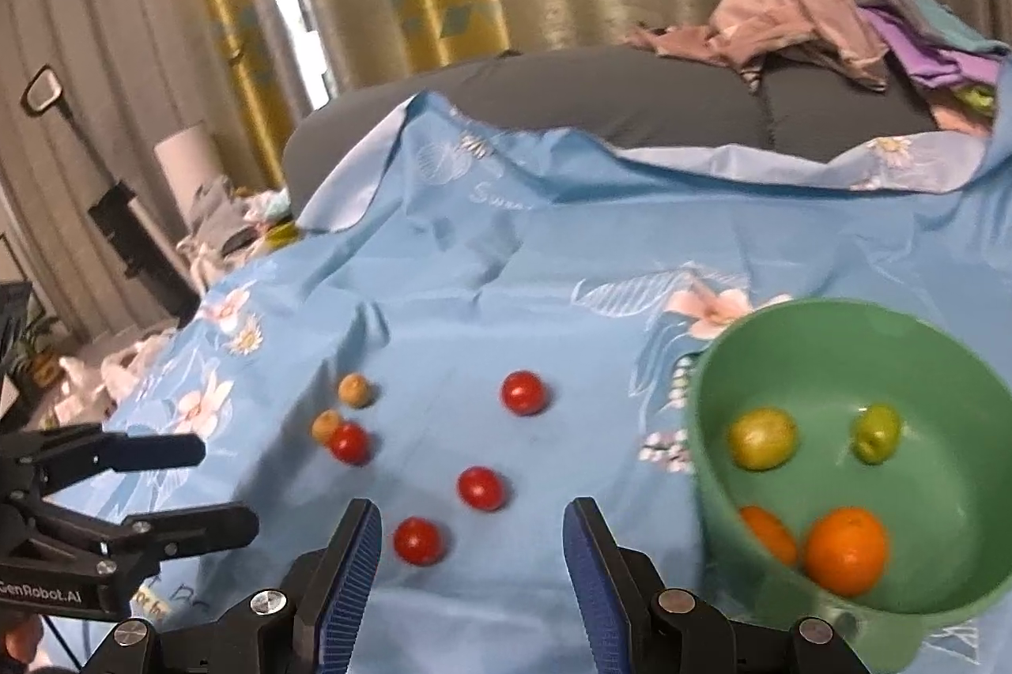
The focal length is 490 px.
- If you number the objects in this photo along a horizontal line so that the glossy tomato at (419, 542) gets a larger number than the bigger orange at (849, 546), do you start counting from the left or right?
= right
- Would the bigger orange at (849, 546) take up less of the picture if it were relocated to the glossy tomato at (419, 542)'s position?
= yes
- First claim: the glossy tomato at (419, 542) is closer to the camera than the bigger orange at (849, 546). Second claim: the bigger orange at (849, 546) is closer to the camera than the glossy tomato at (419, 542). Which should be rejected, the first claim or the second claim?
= the first claim
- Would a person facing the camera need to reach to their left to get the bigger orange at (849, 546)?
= yes
